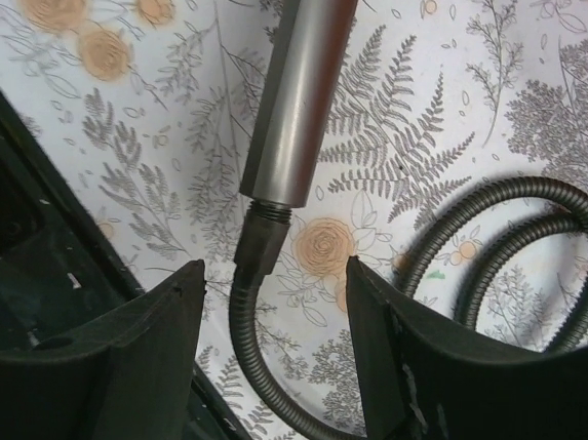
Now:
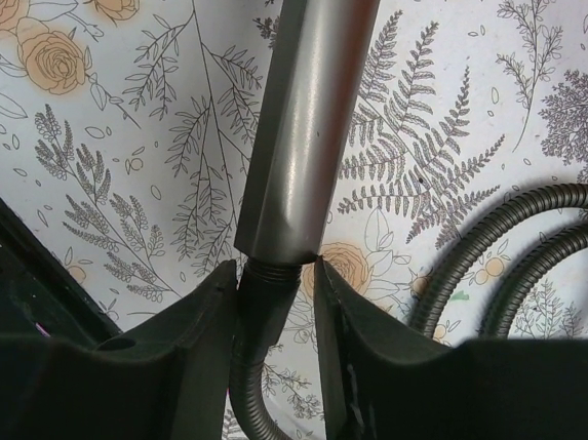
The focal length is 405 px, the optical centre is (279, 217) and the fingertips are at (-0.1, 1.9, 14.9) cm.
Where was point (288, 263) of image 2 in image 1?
[281, 203]
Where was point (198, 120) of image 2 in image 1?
[214, 106]
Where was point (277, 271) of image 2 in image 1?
[273, 211]
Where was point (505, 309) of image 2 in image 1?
[475, 287]
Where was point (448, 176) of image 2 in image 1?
[425, 166]
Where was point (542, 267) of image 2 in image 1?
[509, 250]
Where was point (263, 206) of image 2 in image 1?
[262, 157]
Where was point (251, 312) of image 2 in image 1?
[250, 244]
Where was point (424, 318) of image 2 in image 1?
[402, 290]
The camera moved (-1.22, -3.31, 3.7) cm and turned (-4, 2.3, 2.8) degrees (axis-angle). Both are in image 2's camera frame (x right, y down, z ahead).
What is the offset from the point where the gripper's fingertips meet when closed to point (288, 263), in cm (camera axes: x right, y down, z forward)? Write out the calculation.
Same point in image 1: (281, 203)
Lens distortion: small
Without the rotation = (281, 203) rotated by (4, -2.3, -2.8) degrees = (263, 175)
Shift in y = 175 - 263 = -88 px
Pixels from centre = 175 - 217 = -42 px
Depth = (focal length * move down - pixels from centre * move ahead) / shift = (405 * (-3.31) - (-42) * 3.7) / (-88) = (-1340.55 - (-155.4)) / (-88) = -1185.15 / (-88) = 13.5 cm
Right of the camera = (x - centre x) * depth / focal length = (288 - 279) * 13.5 / 405 = 0.3 cm
Down from the camera = (y - centre y) * depth / focal length = (263 - 217) * 13.5 / 405 = 1.5 cm
Offset = (right, down, depth) - fingertips = (0.3, 1.5, 13.5) - (-0.1, 1.9, 14.9) = (0.4, -0.4, -1.4) cm
If I closed now, would that point be between the fingertips? maybe
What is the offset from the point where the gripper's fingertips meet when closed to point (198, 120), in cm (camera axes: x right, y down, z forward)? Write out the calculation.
Same point in image 1: (214, 106)
Lens distortion: small
Without the rotation = (214, 106) rotated by (4, -2.3, -2.8) degrees = (189, 78)
Shift in y = 78 - 120 = -42 px
Pixels from centre = 78 - 217 = -139 px
Depth = (focal length * move down - pixels from centre * move ahead) / shift = (405 * (-3.31) - (-139) * 3.7) / (-42) = (-1340.55 - (-514.3)) / (-42) = -826.25 / (-42) = 19.7 cm
Right of the camera = (x - centre x) * depth / focal length = (198 - 279) * 19.7 / 405 = -3.9 cm
Down from the camera = (y - centre y) * depth / focal length = (120 - 217) * 19.7 / 405 = -4.7 cm
Offset = (right, down, depth) - fingertips = (-3.9, -4.7, 19.7) - (-0.1, 1.9, 14.9) = (-3.8, -6.6, 4.8) cm
If I closed now, would that point be between the fingertips? no
